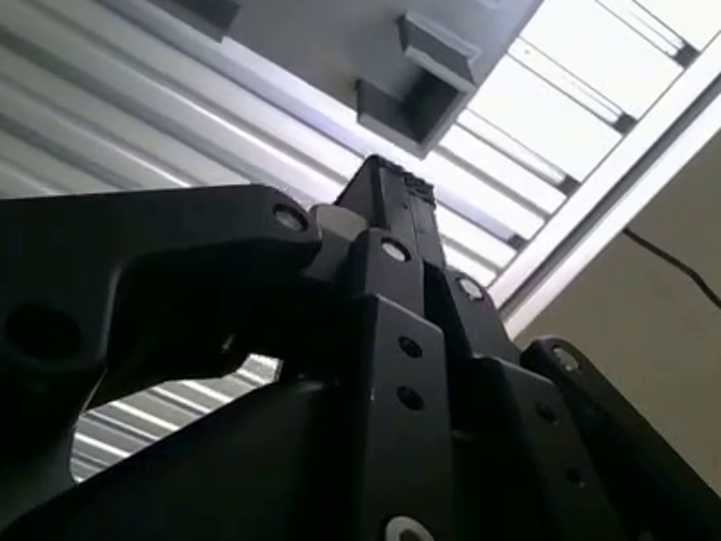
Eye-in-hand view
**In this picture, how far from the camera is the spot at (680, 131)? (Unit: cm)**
33.1 cm.

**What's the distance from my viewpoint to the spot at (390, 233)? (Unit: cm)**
12.4 cm.

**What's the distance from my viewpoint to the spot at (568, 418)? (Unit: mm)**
96 mm.

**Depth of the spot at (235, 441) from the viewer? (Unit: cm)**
7.6 cm.

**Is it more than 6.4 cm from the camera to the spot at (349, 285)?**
Yes.

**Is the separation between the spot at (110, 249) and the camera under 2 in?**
No.

